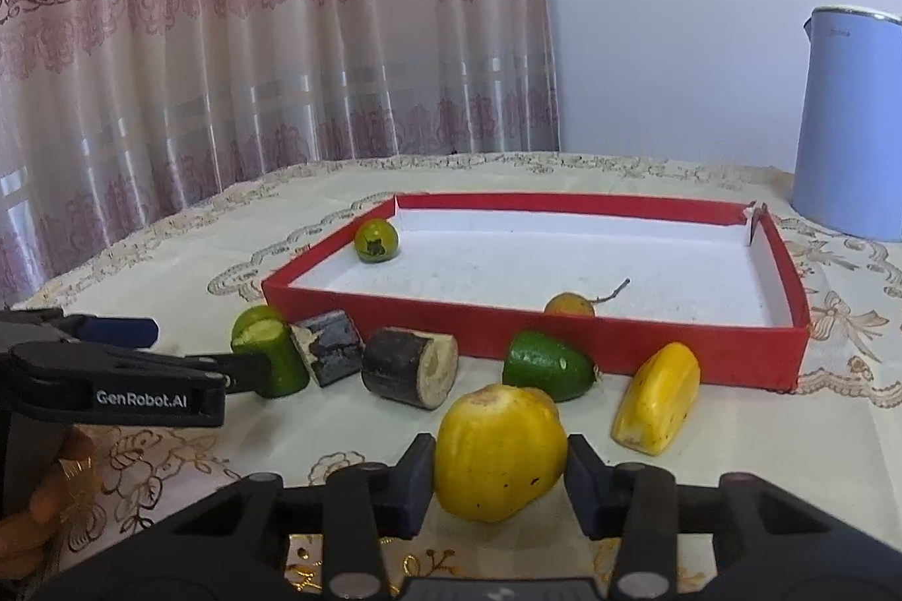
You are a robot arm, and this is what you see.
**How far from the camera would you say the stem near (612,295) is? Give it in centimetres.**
30.3

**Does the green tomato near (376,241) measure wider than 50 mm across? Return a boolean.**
False

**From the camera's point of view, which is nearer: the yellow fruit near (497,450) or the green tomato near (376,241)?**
yellow fruit

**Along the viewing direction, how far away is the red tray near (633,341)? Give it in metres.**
0.216

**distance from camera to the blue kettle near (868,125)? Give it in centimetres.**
33.5

